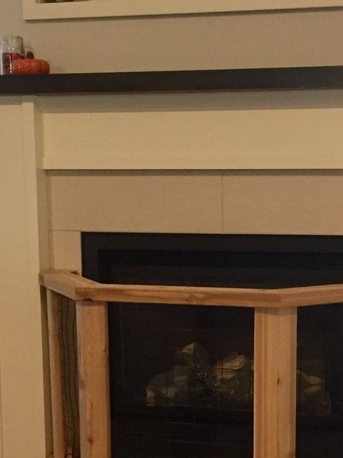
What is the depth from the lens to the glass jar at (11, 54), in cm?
279.1
